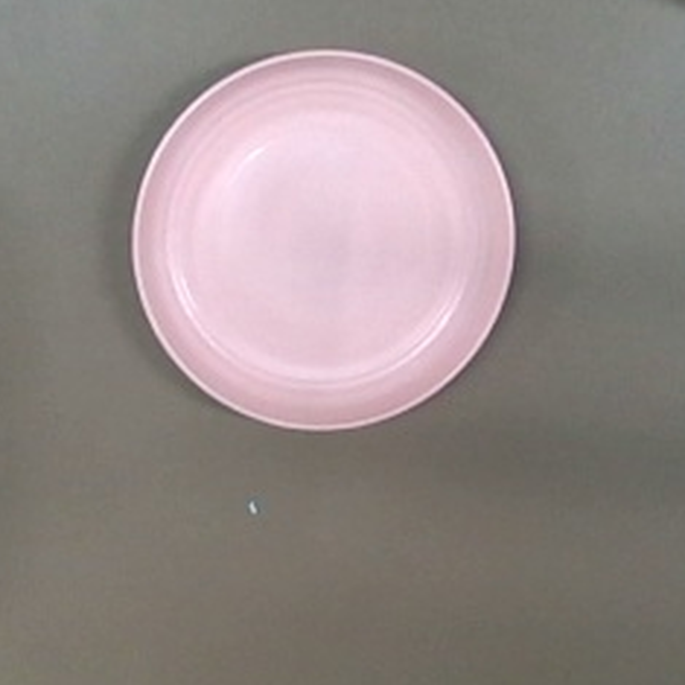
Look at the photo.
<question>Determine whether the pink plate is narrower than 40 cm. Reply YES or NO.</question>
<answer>YES</answer>
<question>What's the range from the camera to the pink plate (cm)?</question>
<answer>61.0 cm</answer>
